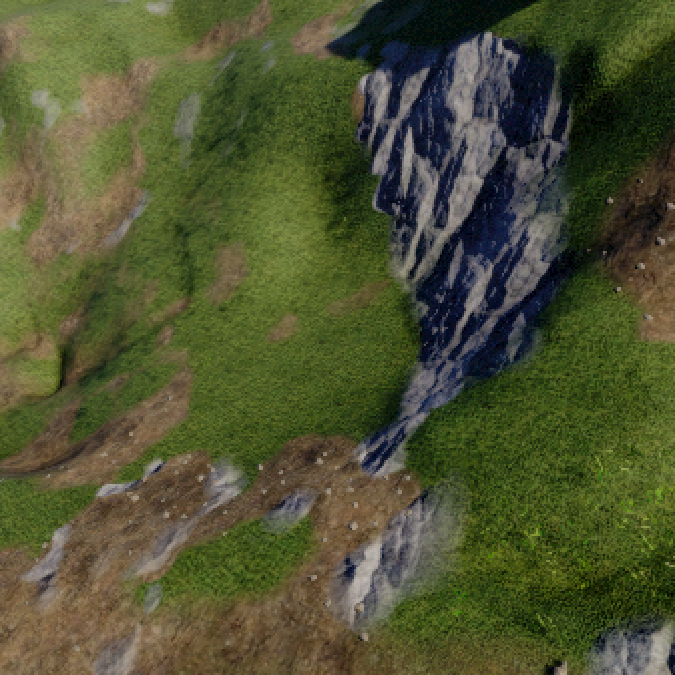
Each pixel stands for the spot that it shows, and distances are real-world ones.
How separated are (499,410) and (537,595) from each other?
231 inches

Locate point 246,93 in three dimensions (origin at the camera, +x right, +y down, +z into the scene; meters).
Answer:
(-6.24, -15.88, 42.72)

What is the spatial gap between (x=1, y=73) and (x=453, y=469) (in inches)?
1921

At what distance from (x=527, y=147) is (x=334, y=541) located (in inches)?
768

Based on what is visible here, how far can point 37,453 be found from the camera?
3135 cm

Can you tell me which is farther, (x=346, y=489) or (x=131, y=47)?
(x=131, y=47)

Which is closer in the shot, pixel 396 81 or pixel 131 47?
pixel 396 81

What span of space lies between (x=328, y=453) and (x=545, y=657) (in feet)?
34.3

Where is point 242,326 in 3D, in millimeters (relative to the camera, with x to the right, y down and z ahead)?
(-5135, -478, 33316)

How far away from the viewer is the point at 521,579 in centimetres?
1761

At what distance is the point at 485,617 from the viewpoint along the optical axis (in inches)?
645

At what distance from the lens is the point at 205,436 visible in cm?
2741

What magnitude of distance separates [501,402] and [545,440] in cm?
205

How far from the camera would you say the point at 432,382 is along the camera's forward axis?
81.4ft

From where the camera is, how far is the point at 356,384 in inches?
1090

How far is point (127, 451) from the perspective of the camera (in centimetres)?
2763

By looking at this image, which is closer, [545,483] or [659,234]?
[545,483]

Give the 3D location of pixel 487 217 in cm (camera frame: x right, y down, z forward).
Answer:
(645, -521, 3023)

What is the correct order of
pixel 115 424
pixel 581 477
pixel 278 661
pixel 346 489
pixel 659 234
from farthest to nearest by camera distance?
pixel 115 424
pixel 659 234
pixel 346 489
pixel 581 477
pixel 278 661

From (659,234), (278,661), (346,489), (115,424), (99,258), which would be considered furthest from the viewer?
(99,258)

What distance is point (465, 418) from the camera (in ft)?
70.1

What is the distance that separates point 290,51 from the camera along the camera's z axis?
139 feet

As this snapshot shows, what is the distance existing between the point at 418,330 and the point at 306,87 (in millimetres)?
18944
